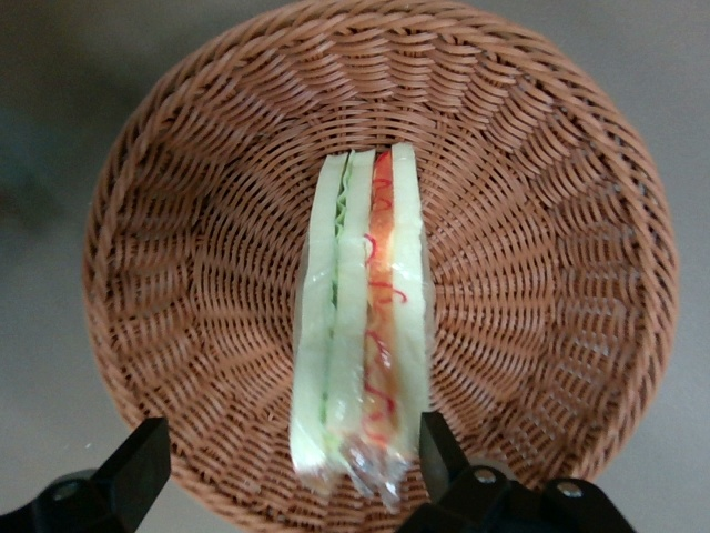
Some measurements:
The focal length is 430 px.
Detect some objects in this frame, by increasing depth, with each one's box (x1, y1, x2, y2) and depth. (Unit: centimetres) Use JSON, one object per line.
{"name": "wrapped sandwich", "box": [291, 143, 433, 509], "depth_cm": 16.4}
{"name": "brown wicker basket", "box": [83, 0, 678, 533], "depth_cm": 24.2}

